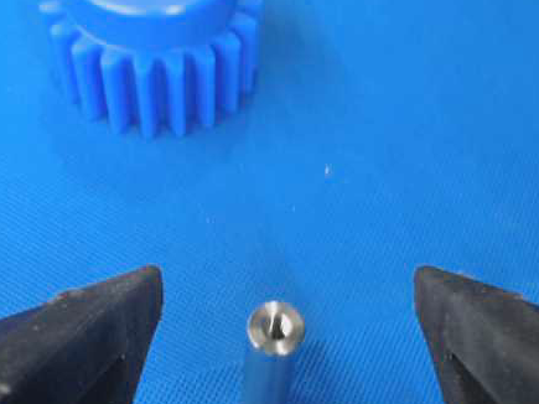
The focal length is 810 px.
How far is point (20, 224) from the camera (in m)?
0.223
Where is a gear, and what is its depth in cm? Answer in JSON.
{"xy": [150, 32], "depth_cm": 21.6}
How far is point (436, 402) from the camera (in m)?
0.205
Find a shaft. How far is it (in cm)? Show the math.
Position in the image: (269, 368)
Opposite edges: (244, 361), (292, 366)
Span in pixels = sqrt((292 - 244)**2 + (366 - 361)**2) = 48 px
Real span ~ 1.1 cm
Depth = focal length * real span / span in pixels = 810 * 1.1 / 48 = 18.6 cm
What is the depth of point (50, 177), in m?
0.232
